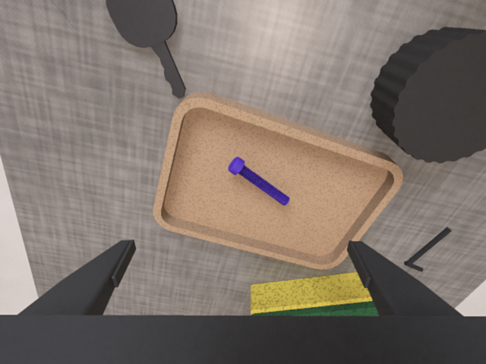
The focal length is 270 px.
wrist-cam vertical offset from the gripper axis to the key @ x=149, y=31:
Up: 8.9 cm.
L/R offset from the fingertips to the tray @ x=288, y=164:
Right: 2.5 cm.
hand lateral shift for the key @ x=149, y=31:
Left: 3.9 cm.
